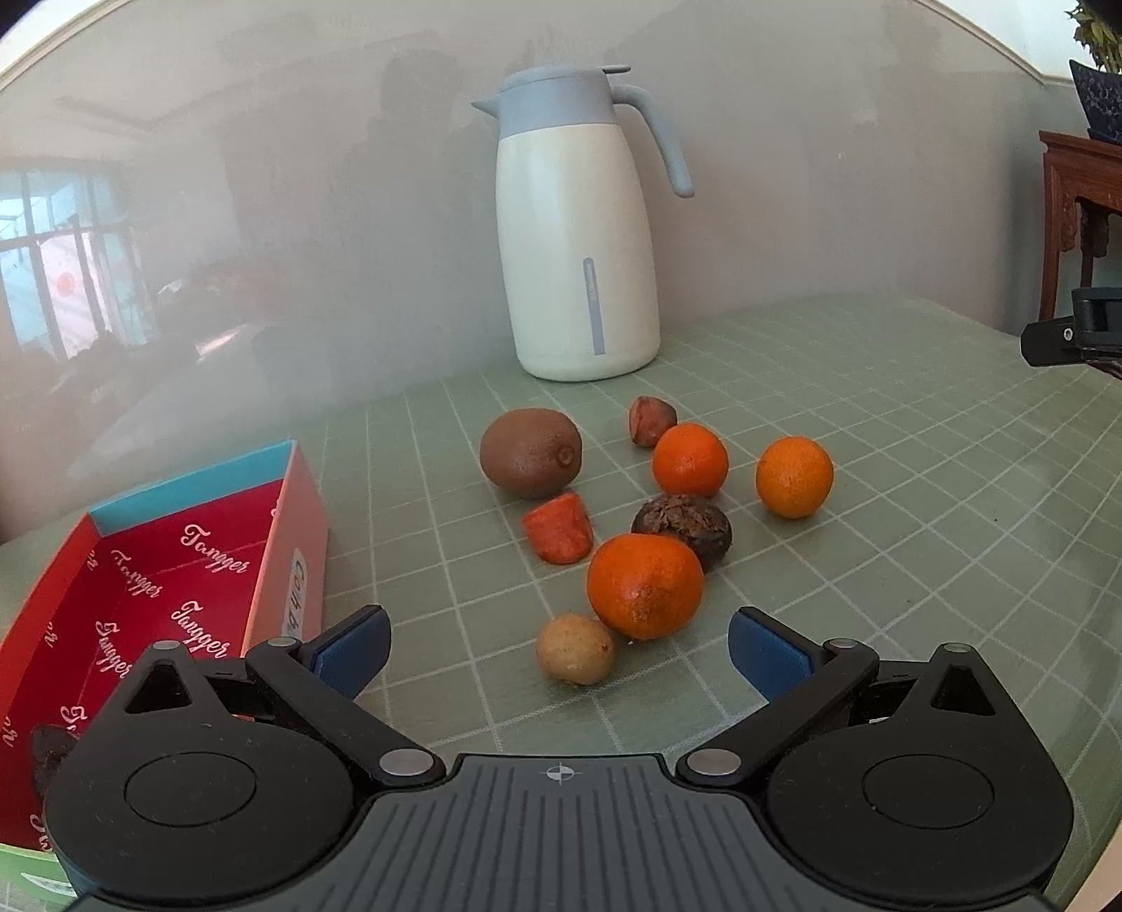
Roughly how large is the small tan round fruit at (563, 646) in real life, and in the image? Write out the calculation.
Physical size ≈ 2.7 cm
Edges: (537, 639), (614, 659)
Apparent size = sqrt((614 - 537)^2 + (659 - 639)^2) = 80 px
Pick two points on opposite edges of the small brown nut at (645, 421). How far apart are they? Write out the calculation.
Physical size ≈ 2.9 cm
Edges: (631, 436), (665, 402)
Apparent size = sqrt((665 - 631)^2 + (436 - 402)^2) = 48 px
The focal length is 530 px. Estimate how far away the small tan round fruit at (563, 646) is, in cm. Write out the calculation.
Distance from the camera = focal length * physical size / apparent size = 530 * 2.7 / 80 = 17.9 cm
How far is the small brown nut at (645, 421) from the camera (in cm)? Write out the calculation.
Distance from the camera = focal length * physical size / apparent size = 530 * 2.9 / 48 = 32.0 cm
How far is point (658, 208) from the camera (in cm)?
47.9
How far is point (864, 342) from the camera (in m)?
0.429
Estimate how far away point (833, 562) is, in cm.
20.6
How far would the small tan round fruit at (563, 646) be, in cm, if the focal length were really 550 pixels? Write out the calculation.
Distance from the camera = focal length * physical size / apparent size = 550 * 2.7 / 80 = 18.6 cm
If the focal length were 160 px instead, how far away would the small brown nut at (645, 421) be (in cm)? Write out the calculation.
Distance from the camera = focal length * physical size / apparent size = 160 * 2.9 / 48 = 9.7 cm
